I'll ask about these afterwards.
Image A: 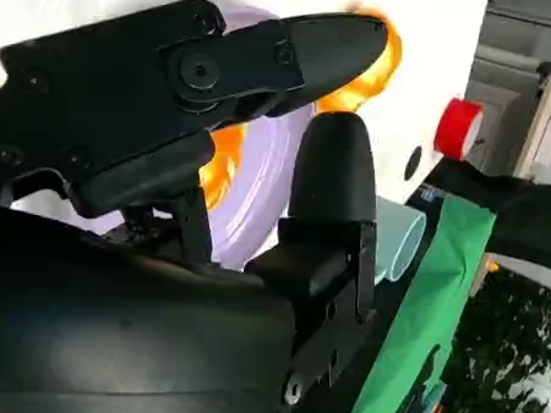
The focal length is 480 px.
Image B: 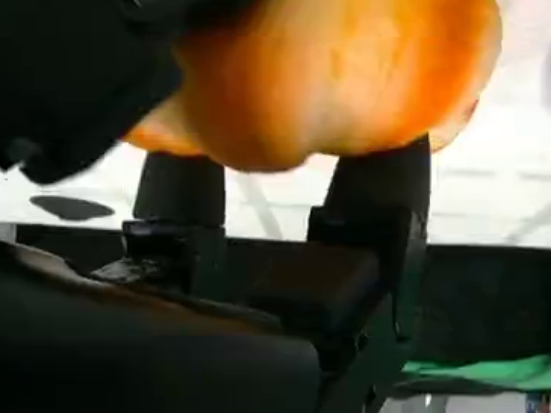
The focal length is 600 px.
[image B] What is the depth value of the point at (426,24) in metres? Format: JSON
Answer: {"answer_m": 0.12}
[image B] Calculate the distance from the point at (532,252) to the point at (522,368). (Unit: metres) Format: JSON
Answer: {"answer_m": 0.15}
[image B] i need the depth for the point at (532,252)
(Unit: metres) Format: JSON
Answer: {"answer_m": 0.76}
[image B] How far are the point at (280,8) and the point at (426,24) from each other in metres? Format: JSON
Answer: {"answer_m": 0.03}
